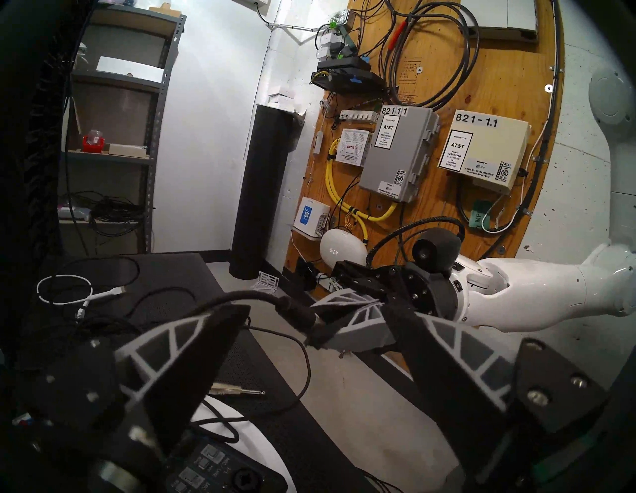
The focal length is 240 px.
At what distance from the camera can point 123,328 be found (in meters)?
0.291

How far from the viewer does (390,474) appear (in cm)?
72.7

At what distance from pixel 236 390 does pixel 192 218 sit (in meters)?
1.602

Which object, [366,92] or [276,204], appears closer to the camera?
[366,92]

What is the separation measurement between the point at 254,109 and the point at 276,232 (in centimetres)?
88.2

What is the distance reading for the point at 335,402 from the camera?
997 millimetres

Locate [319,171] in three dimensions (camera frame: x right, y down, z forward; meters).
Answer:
(0.023, -0.436, 1.410)

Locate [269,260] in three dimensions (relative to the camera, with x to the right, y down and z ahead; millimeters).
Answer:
(-359, 116, 1852)

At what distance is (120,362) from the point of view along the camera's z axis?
0.061 meters

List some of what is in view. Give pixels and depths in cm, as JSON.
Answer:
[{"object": "silver jack plug", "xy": [237, 390], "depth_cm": 26.4}]

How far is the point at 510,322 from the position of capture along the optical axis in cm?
26.4

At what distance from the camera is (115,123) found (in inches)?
43.39

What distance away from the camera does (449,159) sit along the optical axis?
0.804 meters

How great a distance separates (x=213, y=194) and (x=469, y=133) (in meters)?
1.543

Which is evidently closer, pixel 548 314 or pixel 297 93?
pixel 548 314

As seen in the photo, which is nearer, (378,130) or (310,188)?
(378,130)

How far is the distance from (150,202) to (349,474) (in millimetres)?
1482

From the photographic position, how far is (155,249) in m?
1.537
